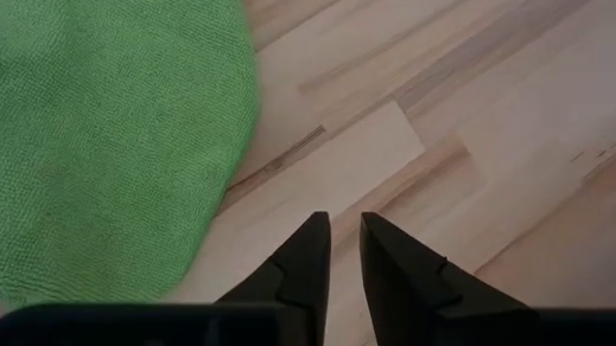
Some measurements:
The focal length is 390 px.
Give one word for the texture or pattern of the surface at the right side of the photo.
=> Woodgrain
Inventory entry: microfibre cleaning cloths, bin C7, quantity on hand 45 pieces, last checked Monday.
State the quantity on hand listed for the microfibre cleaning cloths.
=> 45 pieces
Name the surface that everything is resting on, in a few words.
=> A light wood-plank surface
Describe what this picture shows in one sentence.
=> A green textured cloth lies on a light wooden surface, with the dark jaws of a gripper at the bottom of the view.
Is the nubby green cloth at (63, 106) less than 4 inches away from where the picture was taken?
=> no
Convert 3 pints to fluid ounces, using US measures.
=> Three US pints equal 48 US fluid ounces.
